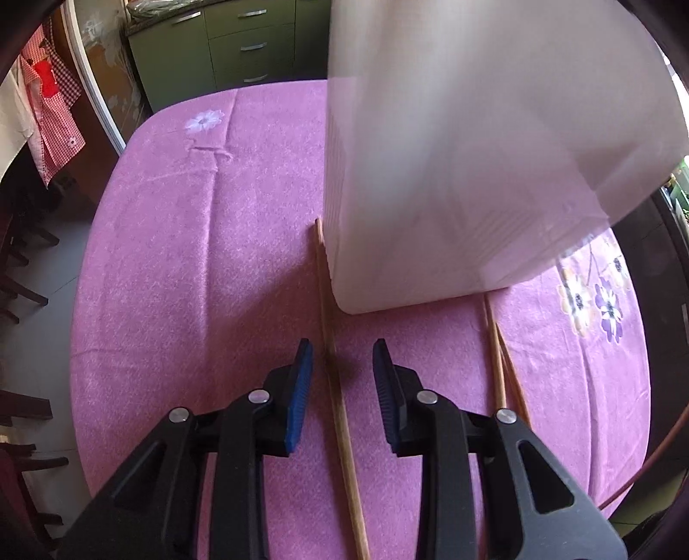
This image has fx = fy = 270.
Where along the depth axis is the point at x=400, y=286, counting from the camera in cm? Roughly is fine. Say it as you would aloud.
Eleven centimetres.
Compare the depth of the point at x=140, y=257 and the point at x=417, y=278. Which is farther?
The point at x=140, y=257.
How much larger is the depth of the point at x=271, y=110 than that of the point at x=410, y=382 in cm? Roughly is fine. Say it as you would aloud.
Twelve centimetres.
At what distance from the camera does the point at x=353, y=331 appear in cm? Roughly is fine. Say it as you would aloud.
Fourteen centimetres.
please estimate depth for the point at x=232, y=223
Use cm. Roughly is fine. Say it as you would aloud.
Sixteen centimetres.
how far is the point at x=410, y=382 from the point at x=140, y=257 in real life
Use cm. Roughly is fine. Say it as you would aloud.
Eighteen centimetres.
